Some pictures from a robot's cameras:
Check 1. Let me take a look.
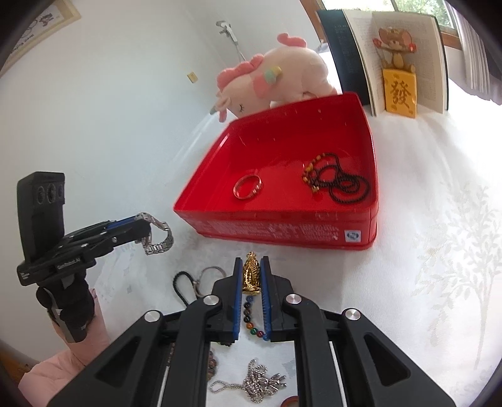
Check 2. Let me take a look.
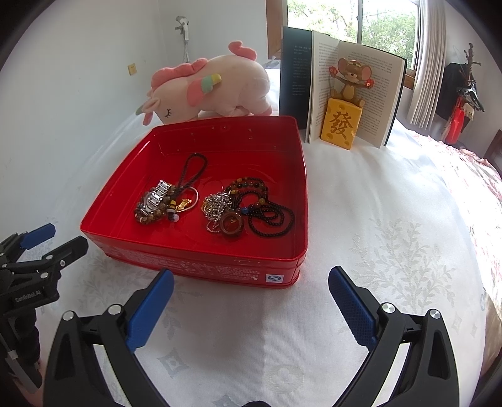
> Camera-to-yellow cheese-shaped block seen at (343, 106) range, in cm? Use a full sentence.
The picture puts the yellow cheese-shaped block seen at (343, 106) at a depth of 27.5 centimeters.
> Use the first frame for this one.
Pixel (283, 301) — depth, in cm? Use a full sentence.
The distance between the lens and pixel (283, 301) is 7.9 centimeters.
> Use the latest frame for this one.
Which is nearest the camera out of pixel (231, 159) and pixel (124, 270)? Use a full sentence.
In the depth comparison of pixel (231, 159) and pixel (124, 270), the closer one is pixel (124, 270).
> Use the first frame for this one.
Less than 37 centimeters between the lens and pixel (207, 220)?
Yep.
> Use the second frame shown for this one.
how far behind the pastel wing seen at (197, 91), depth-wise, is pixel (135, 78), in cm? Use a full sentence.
Behind the pastel wing seen at (197, 91), at a greater camera distance, sits pixel (135, 78), by 71.1 centimeters.
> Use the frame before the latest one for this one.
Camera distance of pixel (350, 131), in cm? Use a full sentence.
The depth of pixel (350, 131) is 27.4 centimeters.
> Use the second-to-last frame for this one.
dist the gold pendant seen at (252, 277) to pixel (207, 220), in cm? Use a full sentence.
Taking depth into account, the gold pendant seen at (252, 277) and pixel (207, 220) are 13.1 centimeters apart.
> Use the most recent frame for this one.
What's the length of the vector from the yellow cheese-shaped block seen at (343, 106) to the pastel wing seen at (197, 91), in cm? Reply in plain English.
Straight-line distance, the yellow cheese-shaped block seen at (343, 106) to the pastel wing seen at (197, 91): 28.1 centimeters.
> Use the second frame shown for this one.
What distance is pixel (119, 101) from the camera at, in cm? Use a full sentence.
The distance between the lens and pixel (119, 101) is 97.4 centimeters.
